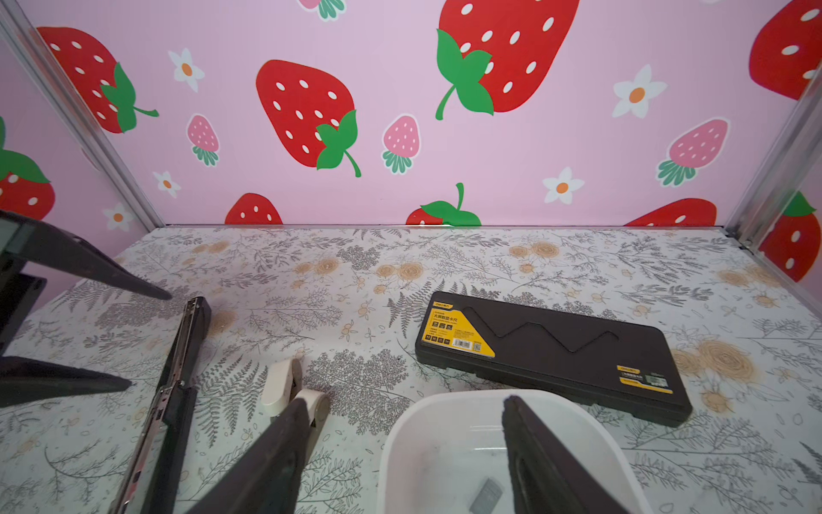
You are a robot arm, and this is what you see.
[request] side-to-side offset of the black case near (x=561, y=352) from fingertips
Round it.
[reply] Roughly 16 cm to the right for the black case near (x=561, y=352).
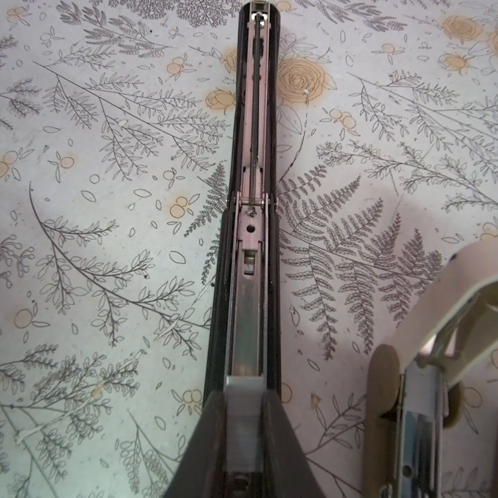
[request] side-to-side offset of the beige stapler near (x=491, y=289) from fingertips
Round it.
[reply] Roughly 7 cm to the right for the beige stapler near (x=491, y=289).
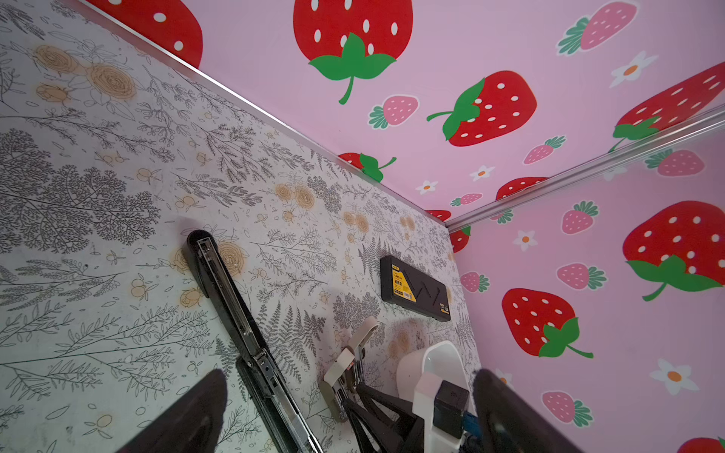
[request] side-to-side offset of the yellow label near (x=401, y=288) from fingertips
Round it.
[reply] Roughly 11 cm to the right for the yellow label near (x=401, y=288).
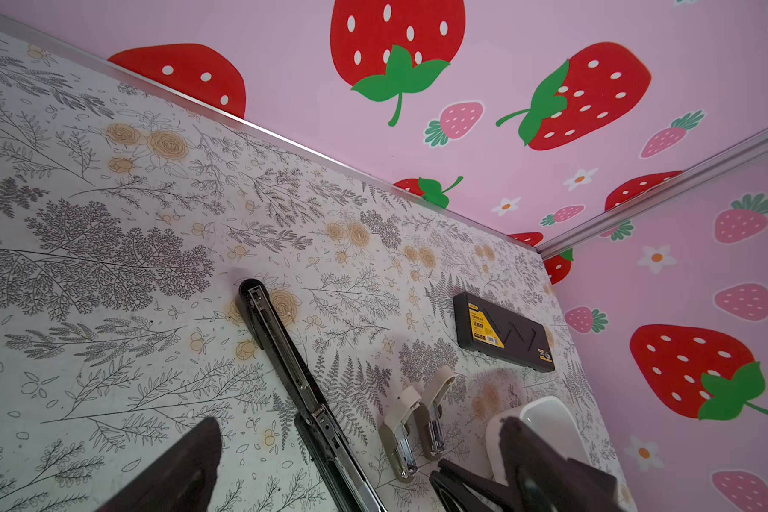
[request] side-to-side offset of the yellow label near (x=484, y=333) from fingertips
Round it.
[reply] Roughly 21 cm to the right for the yellow label near (x=484, y=333).
